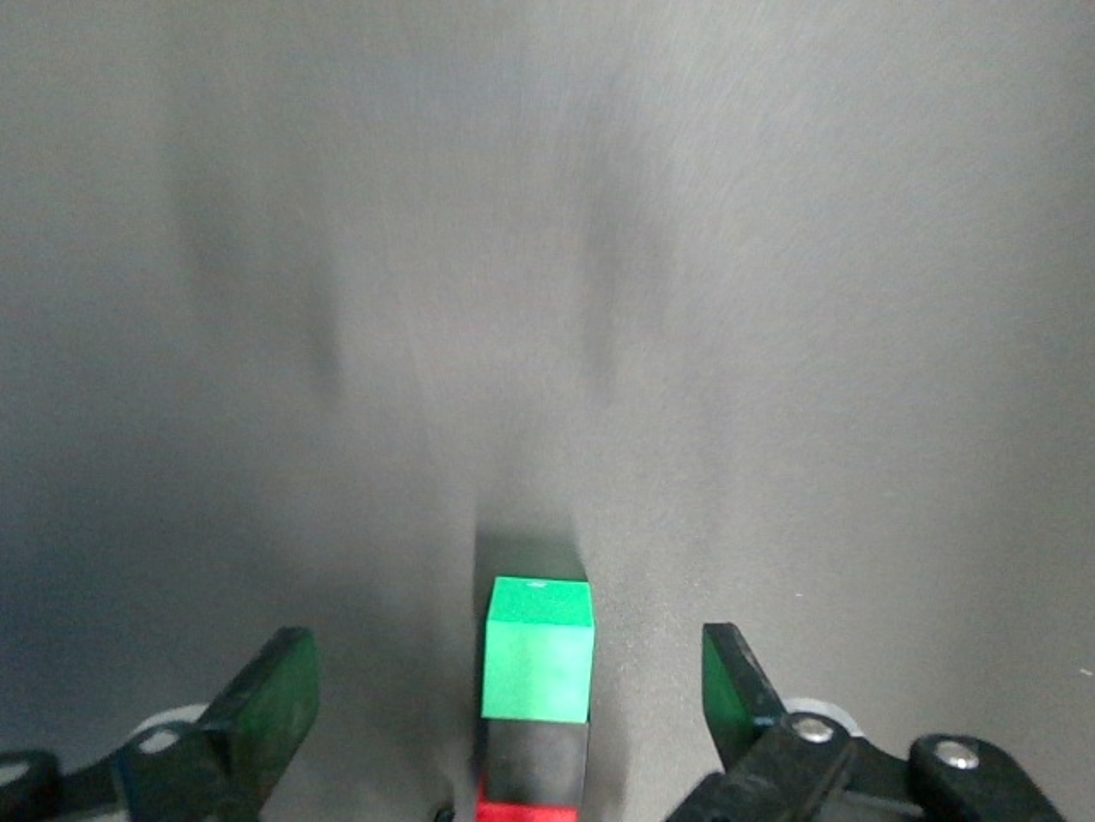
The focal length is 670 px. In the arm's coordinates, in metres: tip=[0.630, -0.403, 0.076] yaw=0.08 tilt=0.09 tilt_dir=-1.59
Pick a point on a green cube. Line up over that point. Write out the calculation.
Green cube: pixel (538, 658)
Where the gripper would land: (526, 547)
Offset right in the picture ≈ 0.005 m
Offset up in the picture ≈ -0.021 m
Picture right, in the arm's axes = (cos(yaw), sin(yaw)) = (cos(0.08), sin(0.08)) = (0.997, 0.080)
Picture up, in the arm's axes = (-sin(yaw), cos(yaw)) = (-0.080, 0.997)
Move = offset right × picture right + offset up × picture up = 0.005 × (0.997, 0.080) + (-0.021) × (-0.080, 0.997) = (0.007, -0.021) m
Goal = tip + move = (0.630, -0.403) + (0.007, -0.021) = (0.637, -0.424) m
Distance to move = √(0.007² + (-0.021)²) = 0.022 m
Lined up already (within 0.02 m)? 0.022 ≥ 0.02, so no
